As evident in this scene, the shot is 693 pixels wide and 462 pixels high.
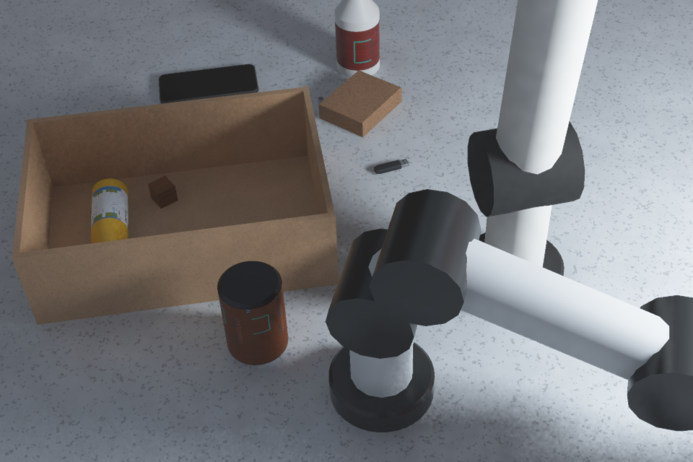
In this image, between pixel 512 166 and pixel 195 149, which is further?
pixel 195 149

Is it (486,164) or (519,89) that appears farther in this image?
(486,164)

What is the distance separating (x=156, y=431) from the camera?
1164 mm

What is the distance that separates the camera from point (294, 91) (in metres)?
1.404

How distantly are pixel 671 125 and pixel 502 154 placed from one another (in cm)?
50.3

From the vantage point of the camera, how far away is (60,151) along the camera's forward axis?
141.5 cm

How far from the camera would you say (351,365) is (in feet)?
3.759

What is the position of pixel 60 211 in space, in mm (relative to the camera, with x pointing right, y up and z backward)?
(-395, 27, -1421)

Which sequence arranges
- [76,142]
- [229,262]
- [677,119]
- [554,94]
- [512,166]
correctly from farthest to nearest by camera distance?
[677,119] > [76,142] > [229,262] > [512,166] > [554,94]

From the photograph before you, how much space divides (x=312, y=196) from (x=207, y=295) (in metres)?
0.226

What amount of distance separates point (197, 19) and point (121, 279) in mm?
655

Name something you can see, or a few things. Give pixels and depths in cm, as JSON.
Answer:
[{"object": "cube", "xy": [162, 192], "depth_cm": 140.2}, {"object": "box", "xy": [360, 103], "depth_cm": 152.9}]

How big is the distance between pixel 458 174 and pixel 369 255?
43.6cm

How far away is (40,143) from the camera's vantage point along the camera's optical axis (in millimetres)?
1399

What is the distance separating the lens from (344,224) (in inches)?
54.68

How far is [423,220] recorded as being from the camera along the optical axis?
0.991m

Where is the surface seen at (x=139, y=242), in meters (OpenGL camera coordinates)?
(-0.243, -0.013, -1.209)

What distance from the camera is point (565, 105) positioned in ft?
3.449
